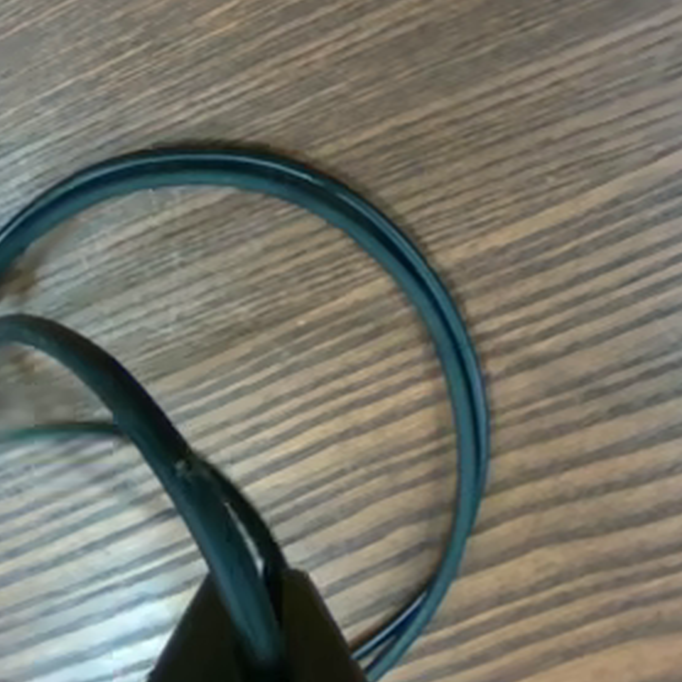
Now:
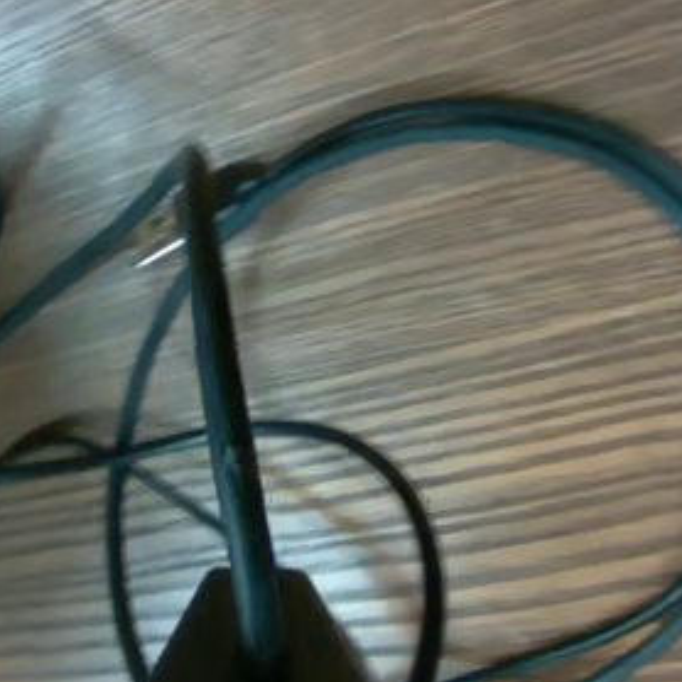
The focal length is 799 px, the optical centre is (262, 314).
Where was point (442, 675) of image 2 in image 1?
out of view
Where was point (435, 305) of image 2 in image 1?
[135, 342]
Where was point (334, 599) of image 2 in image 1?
[106, 649]
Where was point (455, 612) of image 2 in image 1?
hidden
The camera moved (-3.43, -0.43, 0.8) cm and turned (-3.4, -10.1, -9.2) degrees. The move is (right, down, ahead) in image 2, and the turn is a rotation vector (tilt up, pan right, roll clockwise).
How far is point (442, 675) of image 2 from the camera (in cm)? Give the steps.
Same point in image 1: out of view, so can't triangulate
Depth by eye ≈ 20.0 cm
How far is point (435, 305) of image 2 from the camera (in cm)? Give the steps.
Same point in image 1: (135, 342)
Lens distortion: small
Without the rotation = (135, 342) rotated by (3.4, 10.1, 9.2) degrees = (277, 285)
Parallax in x = 277 - 435 = -158 px
Pixels from centre = 277 - 262 = 15 px
Depth = (focal length × move right - pixels from centre × move ahead) / parallax = (799 × (-3.43) - 15 × 0.8) / (-158) = (-2740.57 - 12) / (-158) = -2752.57 / (-158) = 17.4 cm
